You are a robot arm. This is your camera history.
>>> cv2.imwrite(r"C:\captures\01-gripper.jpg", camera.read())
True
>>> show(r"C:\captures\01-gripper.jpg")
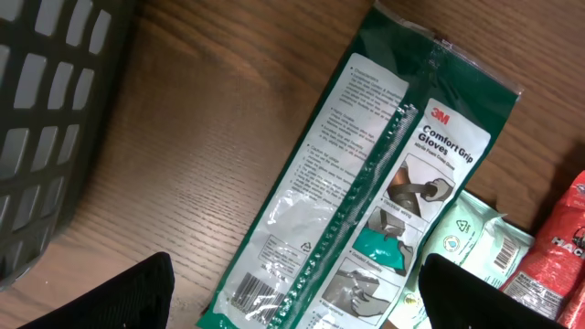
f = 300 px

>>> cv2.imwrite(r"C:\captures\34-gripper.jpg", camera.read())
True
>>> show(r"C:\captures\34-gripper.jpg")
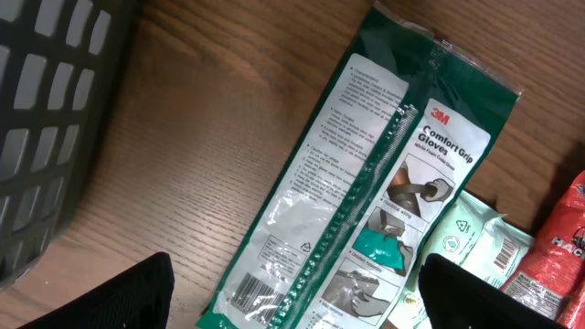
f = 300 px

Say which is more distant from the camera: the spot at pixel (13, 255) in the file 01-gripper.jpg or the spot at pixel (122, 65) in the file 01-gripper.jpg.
The spot at pixel (122, 65) in the file 01-gripper.jpg is more distant.
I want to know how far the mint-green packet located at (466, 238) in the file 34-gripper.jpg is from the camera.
Maybe 23.4 cm.
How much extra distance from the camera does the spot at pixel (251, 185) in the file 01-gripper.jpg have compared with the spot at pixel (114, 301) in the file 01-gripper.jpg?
by 17.5 cm
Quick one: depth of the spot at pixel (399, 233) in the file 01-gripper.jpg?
23.1 cm from the camera.
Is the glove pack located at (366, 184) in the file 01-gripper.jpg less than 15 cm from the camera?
No.
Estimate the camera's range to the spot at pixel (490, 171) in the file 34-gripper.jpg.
The camera is 25.2 cm from the spot at pixel (490, 171) in the file 34-gripper.jpg.
